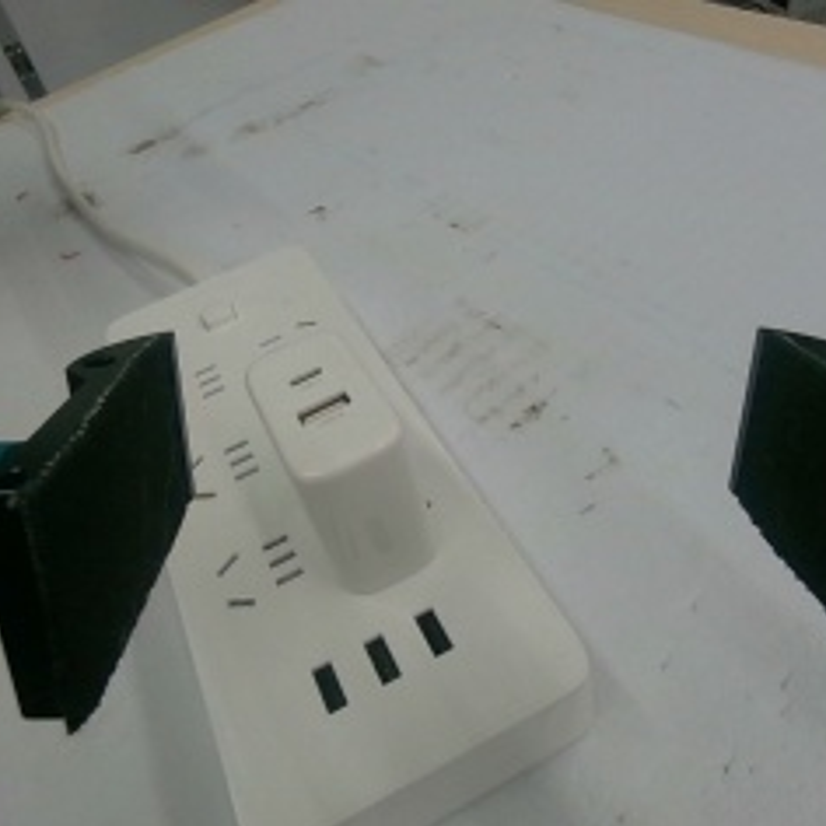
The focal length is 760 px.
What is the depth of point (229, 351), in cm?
27.5
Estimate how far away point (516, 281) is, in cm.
31.6
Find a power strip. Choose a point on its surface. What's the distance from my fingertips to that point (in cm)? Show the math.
Where the fingertips would meet: pixel (461, 463), depth: about 11.2 cm
Power strip: pixel (390, 656), depth: about 18.2 cm
Forward = object depth - fingertip depth = 18.2 - 11.2 = 7.0 cm
Right of the fingertips: about -1.1 cm
Down from the fingertips: about 5.0 cm
Straight-line distance = sqrt(forward^2 + right^2 + down^2) = sqrt(7.0^2 + (-1.1)^2 + 5.0^2) = 8.7 cm
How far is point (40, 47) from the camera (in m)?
1.808
